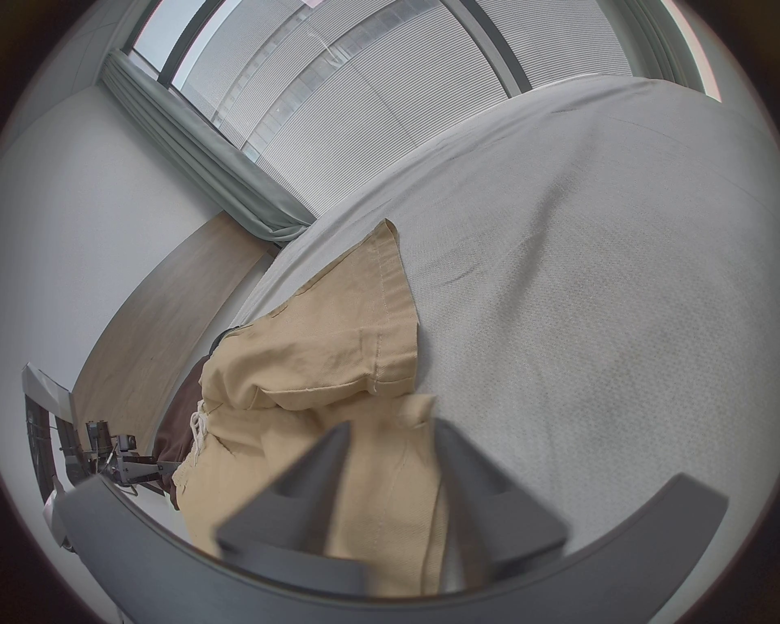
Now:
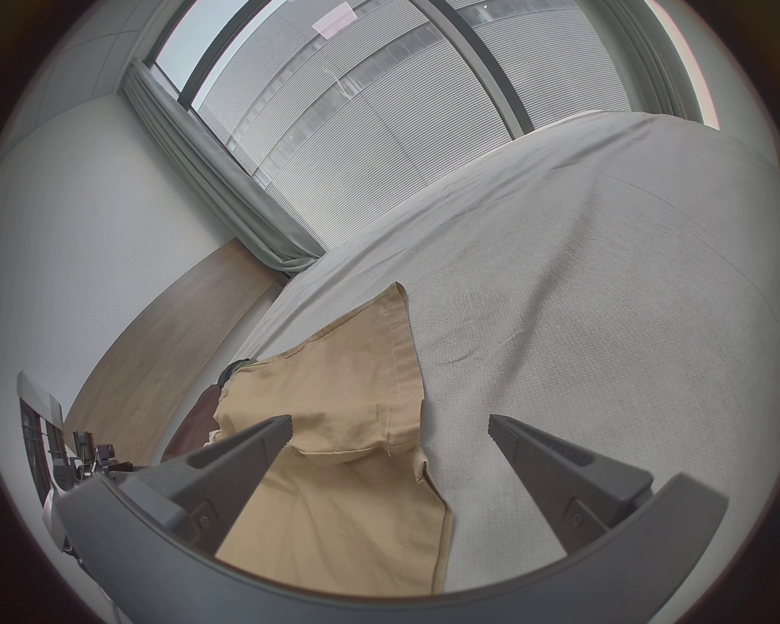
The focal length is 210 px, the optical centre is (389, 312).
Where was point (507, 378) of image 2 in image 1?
[520, 286]
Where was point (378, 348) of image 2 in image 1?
[365, 283]
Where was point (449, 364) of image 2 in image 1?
[447, 284]
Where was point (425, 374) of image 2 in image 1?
[418, 300]
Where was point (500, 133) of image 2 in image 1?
[498, 96]
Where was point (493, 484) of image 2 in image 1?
[518, 420]
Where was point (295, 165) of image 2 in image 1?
[281, 132]
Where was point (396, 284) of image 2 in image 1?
[386, 221]
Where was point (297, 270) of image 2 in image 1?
[288, 239]
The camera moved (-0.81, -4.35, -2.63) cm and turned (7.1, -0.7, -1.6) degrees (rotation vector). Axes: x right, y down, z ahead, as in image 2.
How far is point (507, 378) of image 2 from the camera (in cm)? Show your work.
Same point in image 1: (520, 286)
Lens distortion: too large to triangulate
Depth ≈ 12.8 cm
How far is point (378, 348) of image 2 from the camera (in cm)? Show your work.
Same point in image 1: (365, 283)
Lens distortion: small
With the camera's turn undone = (365, 283) rotated by (-7.1, 0.7, 1.6) degrees = (368, 309)
Parallax in y = 309 - 348 = -39 px
Pixels from centre = 309 - 312 = -3 px
Depth = (focal length * move down - pixels from centre * move ahead) / parallax = (210 * (-4.35) - (-3) * (-2.63)) / (-39) = (-913.5 - 7.89) / (-39) = -921.39 / (-39) = 23.6 cm
